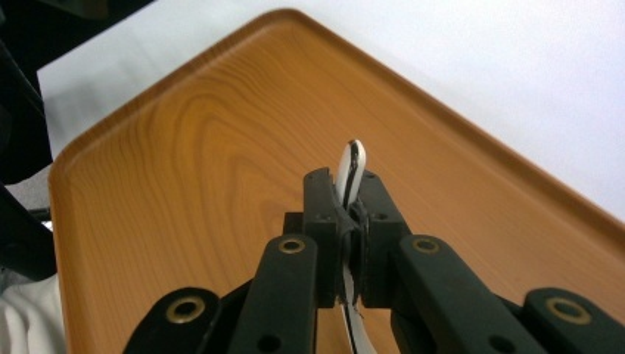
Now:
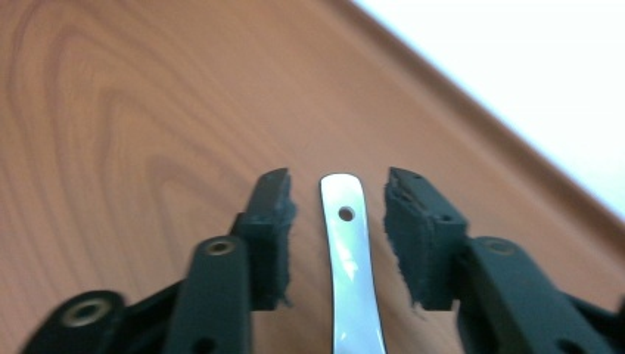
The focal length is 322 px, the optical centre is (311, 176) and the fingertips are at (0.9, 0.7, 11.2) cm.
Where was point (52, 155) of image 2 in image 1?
[198, 201]
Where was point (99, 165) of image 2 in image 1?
[229, 208]
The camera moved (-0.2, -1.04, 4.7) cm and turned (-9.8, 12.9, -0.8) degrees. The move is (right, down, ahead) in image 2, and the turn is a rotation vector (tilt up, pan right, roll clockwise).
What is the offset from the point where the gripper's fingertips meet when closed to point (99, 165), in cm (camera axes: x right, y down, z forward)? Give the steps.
In image 1: (229, 208)
Lens distortion: small
Without the rotation = (229, 208) rotated by (9.8, -12.9, 0.8) degrees = (146, 151)
Disparity in x = 146 - 99 = 47 px
Pixels from centre = 146 - 311 = -165 px
Depth = (focal length · move right - pixels from centre · move ahead) / disparity = (322 · (-0.2) - (-165) · 4.7) / 47 = (-64.4 - (-775.5)) / 47 = 711.1 / 47 = 15.1 cm
Right of the camera ≈ -10.1 cm
Down from the camera ≈ -0.5 cm
From the fingertips = (right, down, depth) - fingertips = (-10.1, -0.5, 15.1) - (0.9, 0.7, 11.2) = (-11.0, -1.2, 3.9) cm
Between the fingers? no
